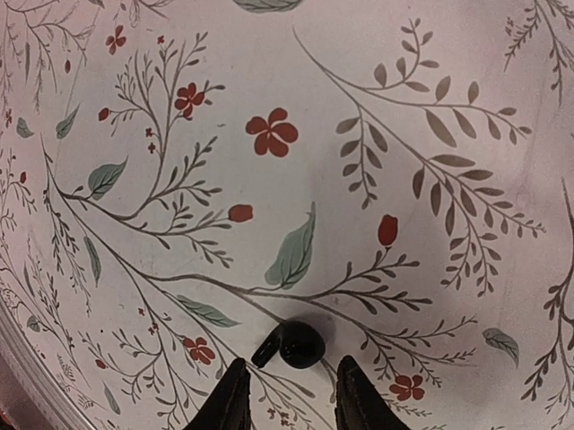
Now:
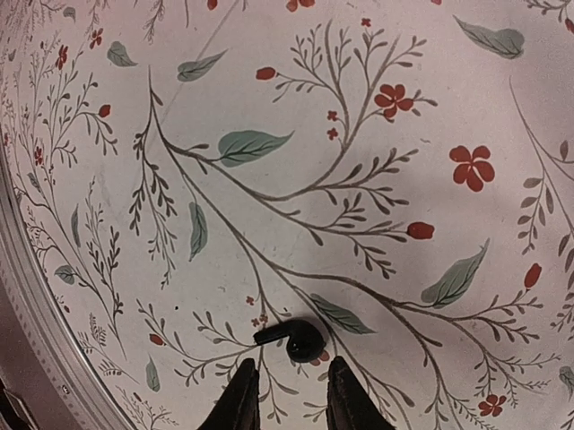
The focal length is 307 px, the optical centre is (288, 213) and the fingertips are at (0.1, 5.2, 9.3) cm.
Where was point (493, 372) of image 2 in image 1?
[387, 350]
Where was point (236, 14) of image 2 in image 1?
[81, 71]
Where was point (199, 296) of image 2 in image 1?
[111, 317]
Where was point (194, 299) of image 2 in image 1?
[109, 320]
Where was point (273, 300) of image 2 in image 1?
[155, 307]
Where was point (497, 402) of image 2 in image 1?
[412, 383]
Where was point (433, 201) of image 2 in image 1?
[243, 180]
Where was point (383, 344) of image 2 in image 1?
[252, 334]
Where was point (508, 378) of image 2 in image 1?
[412, 354]
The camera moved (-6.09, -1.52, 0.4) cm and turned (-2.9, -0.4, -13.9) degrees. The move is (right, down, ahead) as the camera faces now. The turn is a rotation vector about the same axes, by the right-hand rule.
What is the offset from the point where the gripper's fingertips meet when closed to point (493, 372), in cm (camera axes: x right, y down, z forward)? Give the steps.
Match in image 1: (387, 350)
Lens distortion: too large to triangulate
Depth by eye ≈ 9.5 cm
Right of the camera ≈ 8.5 cm
Down from the camera ≈ 6.6 cm
Offset = (right, down, depth) − fingertips = (8.5, 6.6, 9.5) − (0.1, 5.2, 9.3) = (8.4, 1.4, 0.2) cm
Is that point where the fingertips would close? no
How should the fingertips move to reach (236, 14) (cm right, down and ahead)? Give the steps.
Match in image 1: (81, 71)
Lens distortion: too large to triangulate
Depth by eye ≈ 11.2 cm
Right of the camera ≈ -2.2 cm
Down from the camera ≈ -8.6 cm
Offset = (right, down, depth) − fingertips = (-2.2, -8.6, 11.2) − (0.1, 5.2, 9.3) = (-2.3, -13.8, 1.9) cm
Is that point where the fingertips would close? no
